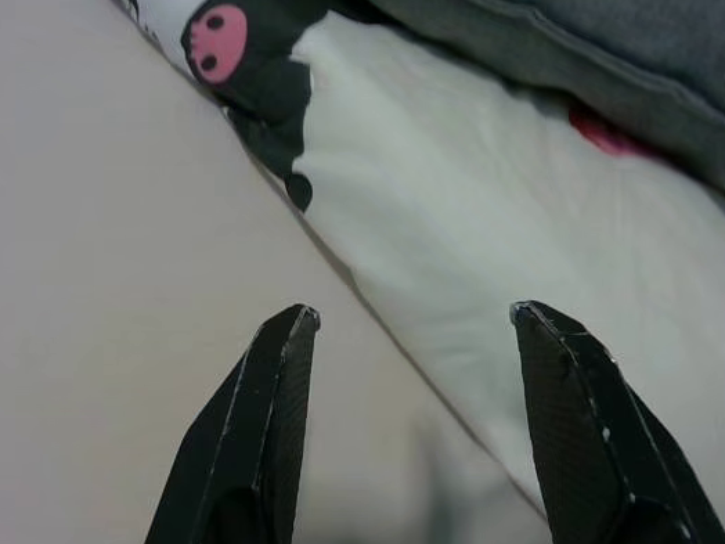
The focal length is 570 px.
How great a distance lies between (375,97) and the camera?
0.818ft

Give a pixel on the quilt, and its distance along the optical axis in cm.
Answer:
[507,208], 21.5 cm

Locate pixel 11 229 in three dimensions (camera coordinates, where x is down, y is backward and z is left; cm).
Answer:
(-1.9, -25.7, 15.6)

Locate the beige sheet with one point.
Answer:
(78, 277)

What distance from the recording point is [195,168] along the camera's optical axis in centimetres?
27.5

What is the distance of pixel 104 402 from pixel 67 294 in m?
0.056

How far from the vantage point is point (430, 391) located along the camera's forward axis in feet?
0.661

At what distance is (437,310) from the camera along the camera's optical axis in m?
0.206

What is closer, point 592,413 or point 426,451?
point 592,413

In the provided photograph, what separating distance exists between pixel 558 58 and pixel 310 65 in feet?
0.363

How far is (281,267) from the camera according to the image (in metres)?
0.237

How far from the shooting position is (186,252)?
24.4 cm

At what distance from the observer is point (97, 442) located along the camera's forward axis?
0.192 metres

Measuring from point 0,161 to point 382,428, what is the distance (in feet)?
0.771

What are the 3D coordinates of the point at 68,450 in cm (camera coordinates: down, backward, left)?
(5.9, -19.0, 9.7)

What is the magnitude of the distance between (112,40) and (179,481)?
351mm

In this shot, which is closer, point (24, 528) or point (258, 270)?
point (24, 528)

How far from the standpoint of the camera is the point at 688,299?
0.194 metres

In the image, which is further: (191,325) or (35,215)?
(35,215)
